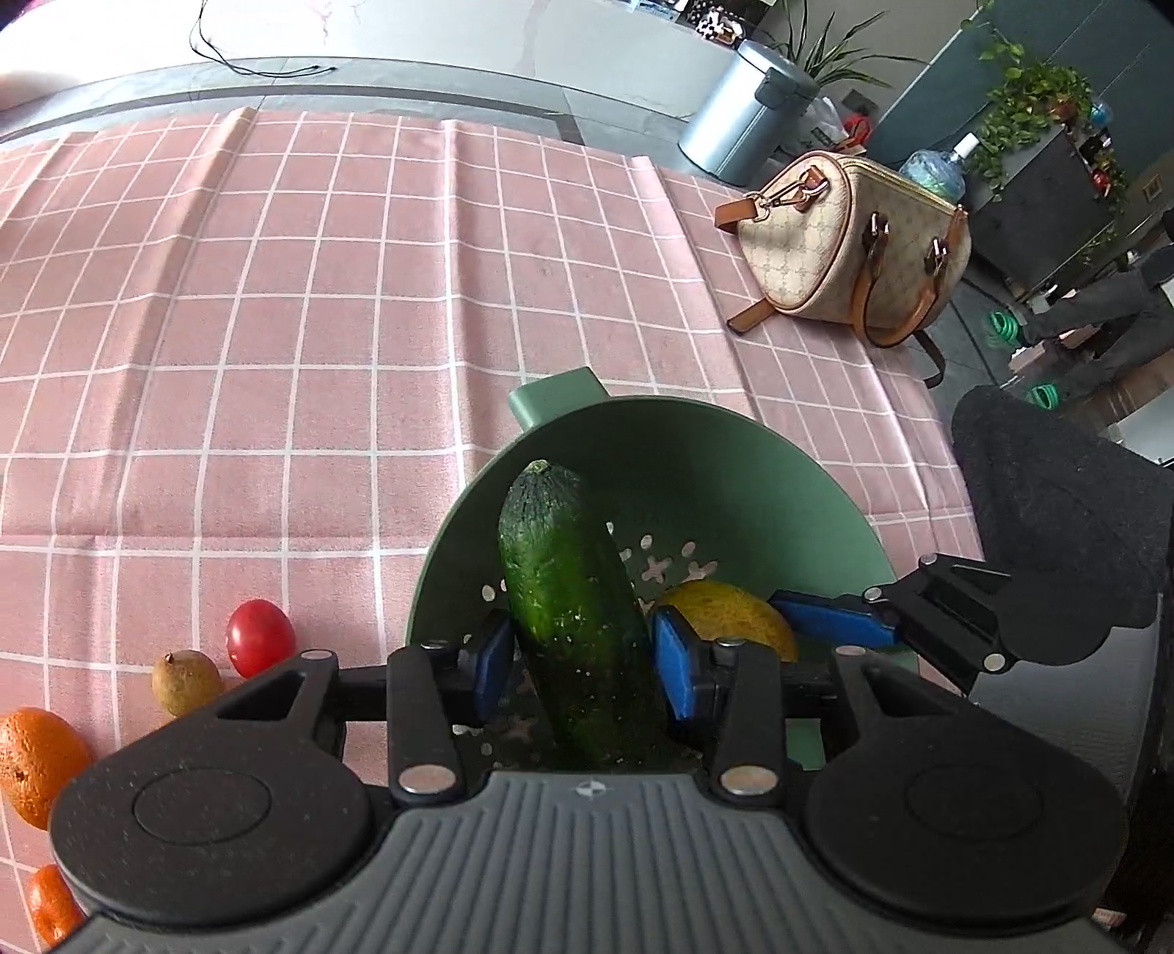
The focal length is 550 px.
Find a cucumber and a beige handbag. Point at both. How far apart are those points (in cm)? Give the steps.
Cucumber: at (572, 601), depth ≈ 13.1 cm
Beige handbag: at (841, 240), depth ≈ 32.2 cm
Gap across the image ≈ 26.8 cm
Depth gap = 32.2 − 13.1 = 19.1 cm
Straight-line distance = √(gap across the image² + depth gap²) = √(26.8² + 19.1²) = 32.9 cm
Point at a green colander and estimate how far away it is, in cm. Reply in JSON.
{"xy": [698, 492], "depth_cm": 23.2}
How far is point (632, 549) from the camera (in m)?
0.25
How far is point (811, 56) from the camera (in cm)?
128.5
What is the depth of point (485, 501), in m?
0.16
